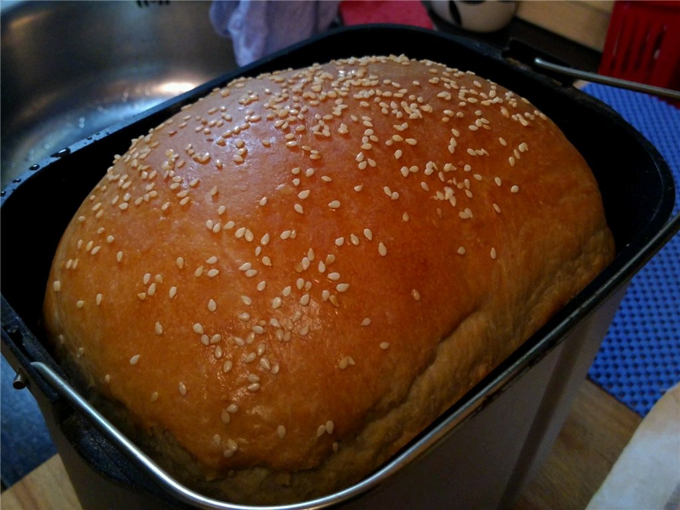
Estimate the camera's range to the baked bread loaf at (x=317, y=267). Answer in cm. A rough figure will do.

roughly 29 centimetres

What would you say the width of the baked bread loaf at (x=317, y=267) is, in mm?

roughly 129 millimetres

